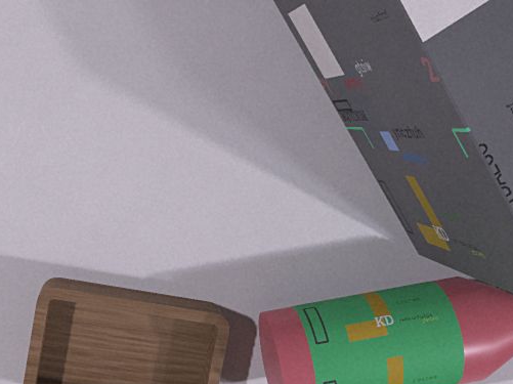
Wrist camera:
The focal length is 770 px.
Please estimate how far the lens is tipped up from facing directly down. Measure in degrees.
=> About 12 deg
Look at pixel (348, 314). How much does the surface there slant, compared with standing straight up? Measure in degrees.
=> About 32 deg
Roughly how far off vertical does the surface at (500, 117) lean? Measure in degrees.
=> About 90 deg
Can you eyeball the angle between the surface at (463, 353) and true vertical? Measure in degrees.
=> About 84 deg
